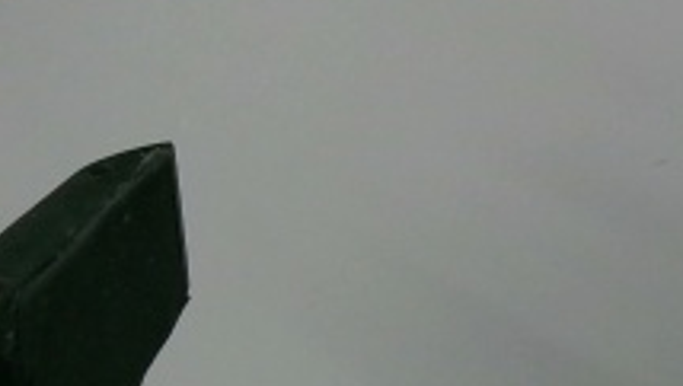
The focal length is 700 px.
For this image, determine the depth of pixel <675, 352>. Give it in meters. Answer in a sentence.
The estimated depth of pixel <675, 352> from the camera is 0.201m.
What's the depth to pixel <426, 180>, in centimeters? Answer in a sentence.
Relative to the camera, pixel <426, 180> sits at a depth of 25.7cm.
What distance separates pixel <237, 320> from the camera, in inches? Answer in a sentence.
The depth of pixel <237, 320> is 9.2in.
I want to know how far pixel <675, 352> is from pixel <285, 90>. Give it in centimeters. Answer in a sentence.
The distance of pixel <675, 352> from pixel <285, 90> is about 18.2cm.
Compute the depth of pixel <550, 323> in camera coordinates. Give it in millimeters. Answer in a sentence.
Looking through the camera, pixel <550, 323> is about 214mm away.
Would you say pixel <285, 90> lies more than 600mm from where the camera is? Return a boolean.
False
